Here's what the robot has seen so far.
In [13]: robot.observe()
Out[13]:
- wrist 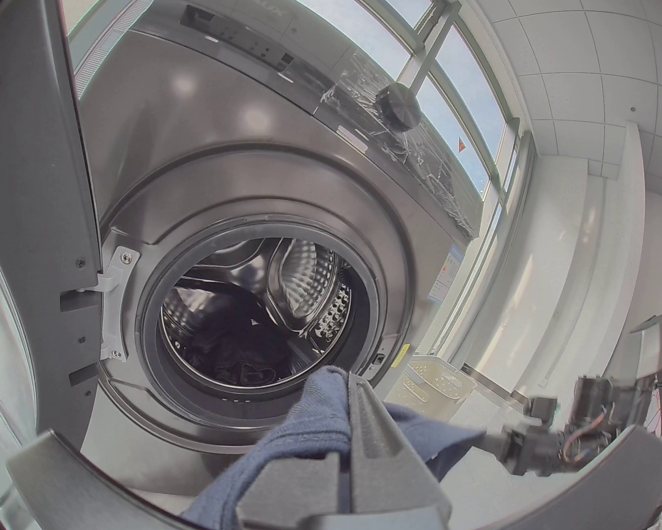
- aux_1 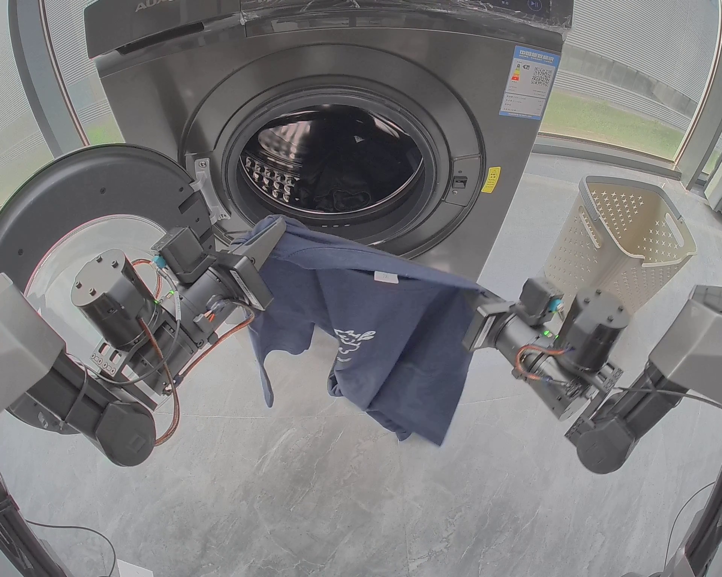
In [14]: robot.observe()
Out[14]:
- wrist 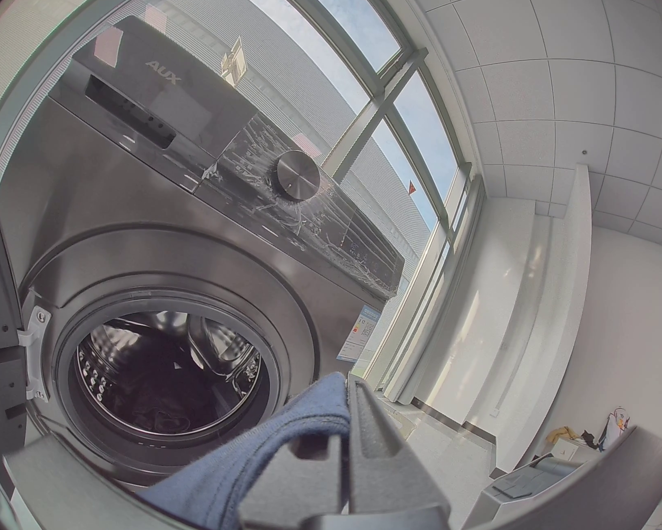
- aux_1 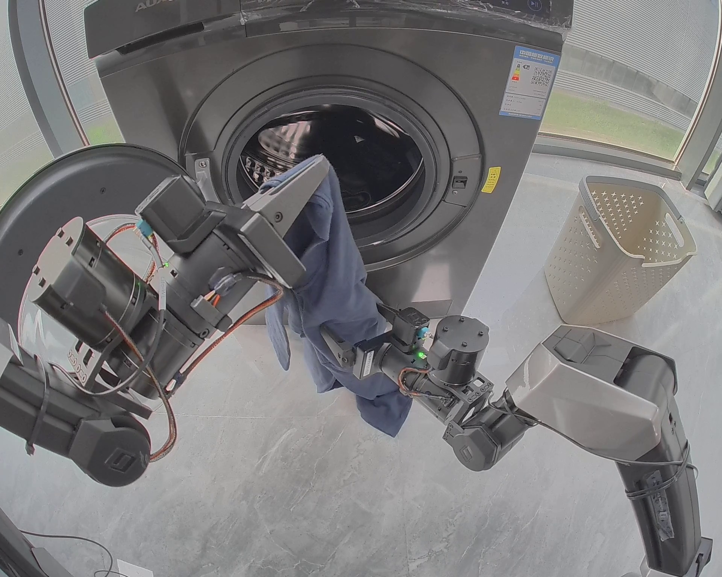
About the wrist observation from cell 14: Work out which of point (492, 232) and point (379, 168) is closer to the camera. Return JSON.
{"estimate": "point (379, 168)"}

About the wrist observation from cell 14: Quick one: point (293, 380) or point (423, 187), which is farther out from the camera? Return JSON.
{"estimate": "point (423, 187)"}

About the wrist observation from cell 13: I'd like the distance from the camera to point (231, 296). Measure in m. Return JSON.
{"estimate_m": 0.488}

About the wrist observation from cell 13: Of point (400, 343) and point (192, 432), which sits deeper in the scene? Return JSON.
{"estimate": "point (400, 343)"}

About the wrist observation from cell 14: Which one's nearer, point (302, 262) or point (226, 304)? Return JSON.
{"estimate": "point (226, 304)"}

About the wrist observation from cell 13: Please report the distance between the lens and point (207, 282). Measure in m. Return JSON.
{"estimate_m": 0.452}

